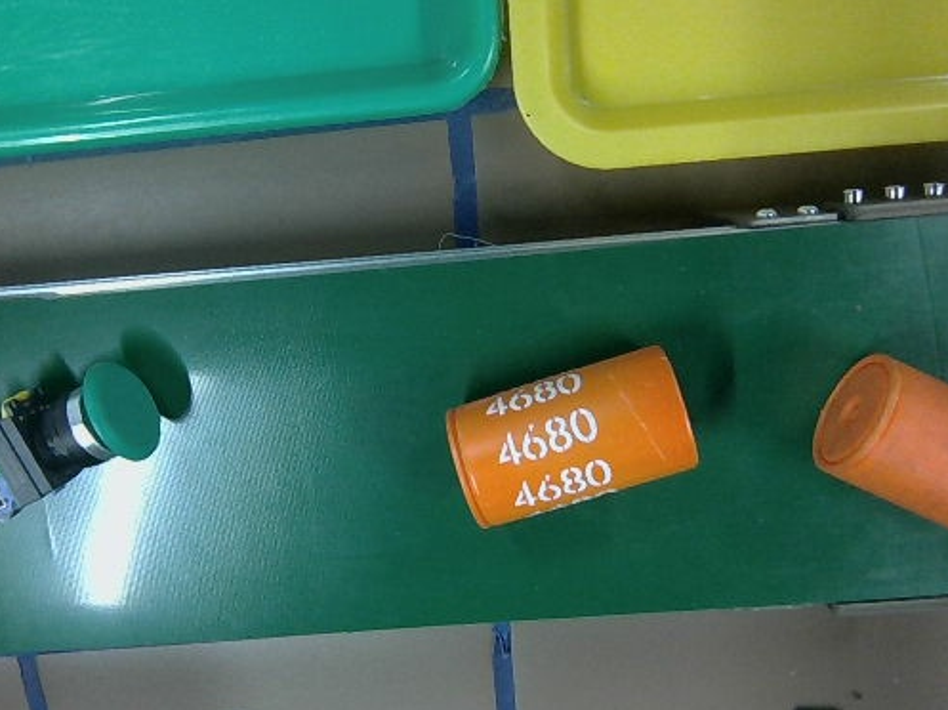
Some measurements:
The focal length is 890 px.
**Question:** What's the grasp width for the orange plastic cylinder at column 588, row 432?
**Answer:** I'd say 45mm.

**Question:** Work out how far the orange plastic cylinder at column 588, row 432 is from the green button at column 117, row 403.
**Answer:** I'd say 171mm.

